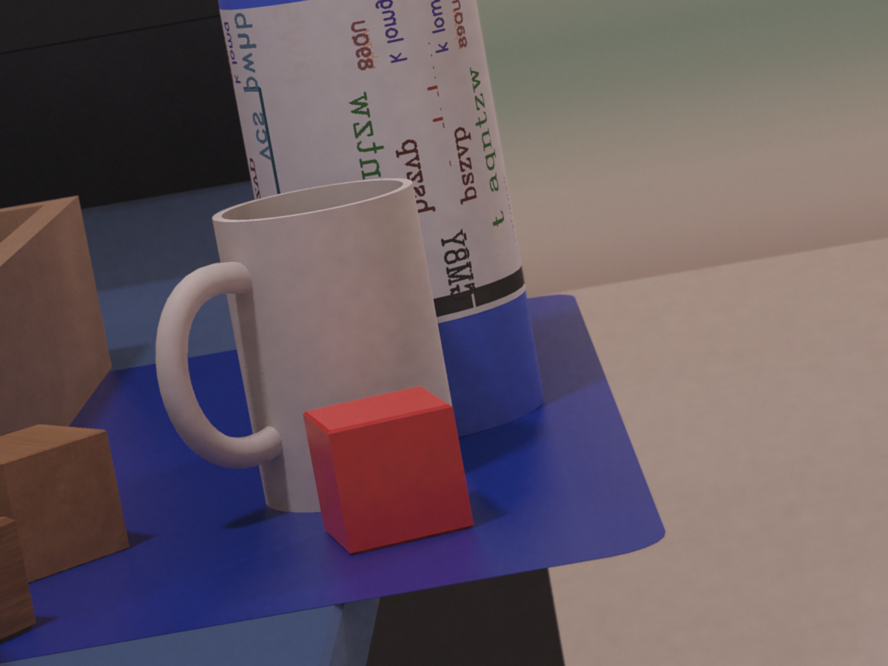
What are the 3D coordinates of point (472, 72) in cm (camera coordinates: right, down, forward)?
(1.0, -8.9, 104.2)

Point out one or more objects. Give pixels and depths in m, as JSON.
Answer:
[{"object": "mug", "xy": [307, 322], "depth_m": 0.954}, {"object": "cube", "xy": [388, 469], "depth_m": 0.902}]

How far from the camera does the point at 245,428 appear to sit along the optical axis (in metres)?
1.12

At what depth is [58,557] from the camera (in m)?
0.95

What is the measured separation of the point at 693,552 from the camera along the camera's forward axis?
11.724 ft

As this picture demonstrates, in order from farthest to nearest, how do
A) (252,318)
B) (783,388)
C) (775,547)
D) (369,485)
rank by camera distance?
1. (783,388)
2. (775,547)
3. (252,318)
4. (369,485)

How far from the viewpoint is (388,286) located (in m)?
0.96

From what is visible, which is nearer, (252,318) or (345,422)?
(345,422)

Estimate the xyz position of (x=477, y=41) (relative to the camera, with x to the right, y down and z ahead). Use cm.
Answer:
(1.2, -10.0, 104.9)

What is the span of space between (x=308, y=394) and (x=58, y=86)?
3.199 ft

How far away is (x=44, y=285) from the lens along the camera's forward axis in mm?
1186

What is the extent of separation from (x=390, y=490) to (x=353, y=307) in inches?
2.98

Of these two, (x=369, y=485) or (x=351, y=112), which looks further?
(x=351, y=112)

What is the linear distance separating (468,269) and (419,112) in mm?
57

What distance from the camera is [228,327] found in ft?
4.46

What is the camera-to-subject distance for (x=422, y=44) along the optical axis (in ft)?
3.36

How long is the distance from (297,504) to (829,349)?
12.054 ft

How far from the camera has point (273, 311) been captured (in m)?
0.96
